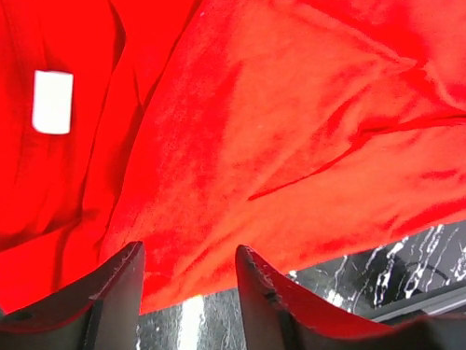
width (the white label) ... 0.6 inches.
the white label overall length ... 1.0 inches.
